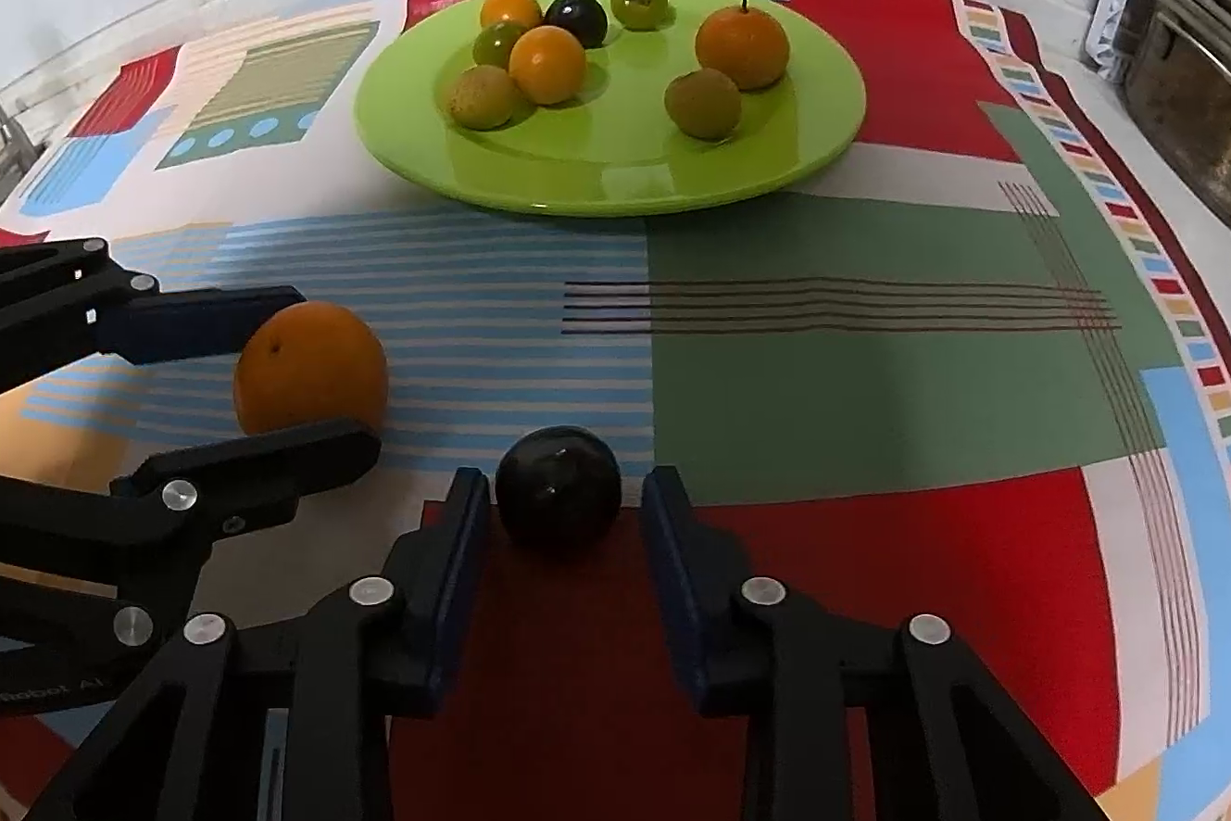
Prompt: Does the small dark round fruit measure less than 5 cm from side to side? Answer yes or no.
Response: yes

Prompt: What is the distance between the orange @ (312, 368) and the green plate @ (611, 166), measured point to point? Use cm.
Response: Straight line: 12.2 cm.

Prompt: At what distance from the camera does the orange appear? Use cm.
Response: 12.0 cm from the camera.

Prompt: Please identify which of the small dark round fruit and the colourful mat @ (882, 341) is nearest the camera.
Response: The small dark round fruit is nearer the lens.

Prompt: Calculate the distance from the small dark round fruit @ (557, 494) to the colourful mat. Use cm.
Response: Straight line: 10.7 cm.

